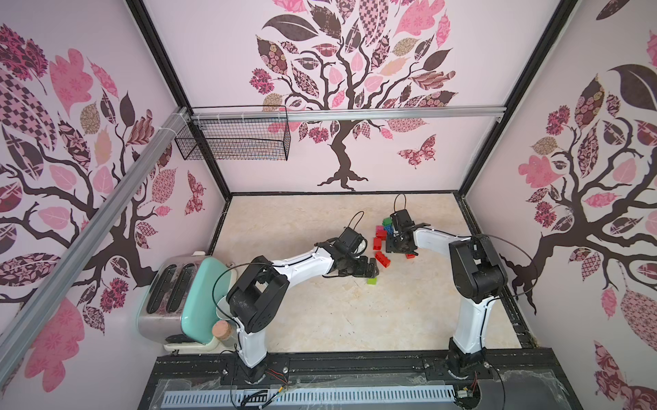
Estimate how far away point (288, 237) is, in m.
1.078
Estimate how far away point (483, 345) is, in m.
0.637
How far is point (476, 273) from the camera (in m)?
0.536
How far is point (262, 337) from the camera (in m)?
0.592
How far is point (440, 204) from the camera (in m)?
1.204
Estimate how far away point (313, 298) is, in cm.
90.3
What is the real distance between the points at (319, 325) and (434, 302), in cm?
41.7
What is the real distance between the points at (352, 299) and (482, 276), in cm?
47.5
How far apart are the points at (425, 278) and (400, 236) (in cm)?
28.0
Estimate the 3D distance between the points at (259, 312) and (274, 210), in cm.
75.0
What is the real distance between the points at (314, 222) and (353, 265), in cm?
40.2
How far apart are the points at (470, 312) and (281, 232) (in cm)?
76.7
